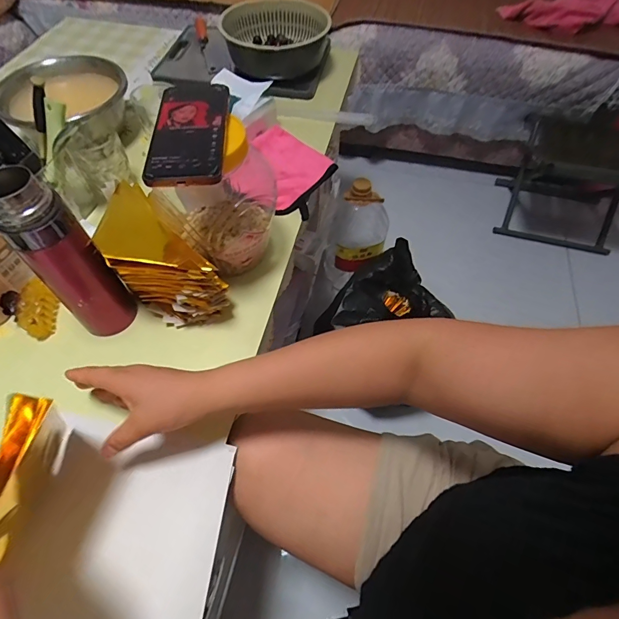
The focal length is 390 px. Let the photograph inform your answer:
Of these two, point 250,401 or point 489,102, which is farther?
point 489,102

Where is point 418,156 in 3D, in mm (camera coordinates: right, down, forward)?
(400, -564, 1428)

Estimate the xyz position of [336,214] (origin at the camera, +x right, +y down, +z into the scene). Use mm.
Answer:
(72, -256, 1044)

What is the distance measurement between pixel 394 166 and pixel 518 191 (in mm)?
447

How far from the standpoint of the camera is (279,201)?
2.035 feet

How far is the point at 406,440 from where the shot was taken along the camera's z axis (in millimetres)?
498

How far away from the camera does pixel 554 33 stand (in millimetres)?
1131

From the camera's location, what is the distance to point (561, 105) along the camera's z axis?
112.9cm

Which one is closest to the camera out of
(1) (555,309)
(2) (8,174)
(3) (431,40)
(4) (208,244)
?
(2) (8,174)

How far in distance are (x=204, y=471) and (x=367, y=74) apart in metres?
1.132

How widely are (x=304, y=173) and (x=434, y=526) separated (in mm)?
526

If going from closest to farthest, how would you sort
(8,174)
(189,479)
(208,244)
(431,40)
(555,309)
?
1. (8,174)
2. (189,479)
3. (208,244)
4. (431,40)
5. (555,309)

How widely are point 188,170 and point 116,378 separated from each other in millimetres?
213

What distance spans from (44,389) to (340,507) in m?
0.376

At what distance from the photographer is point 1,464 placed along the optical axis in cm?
27.7

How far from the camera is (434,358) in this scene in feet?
1.087

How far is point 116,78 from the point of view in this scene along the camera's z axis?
0.723 meters

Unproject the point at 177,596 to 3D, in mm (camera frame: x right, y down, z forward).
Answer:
(-119, 259, 350)

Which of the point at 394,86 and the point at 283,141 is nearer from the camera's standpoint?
the point at 283,141

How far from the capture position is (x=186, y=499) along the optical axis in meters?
0.389

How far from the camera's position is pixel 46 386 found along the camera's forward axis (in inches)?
18.47

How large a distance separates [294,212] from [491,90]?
0.889 m

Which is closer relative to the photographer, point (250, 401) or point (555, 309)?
point (250, 401)
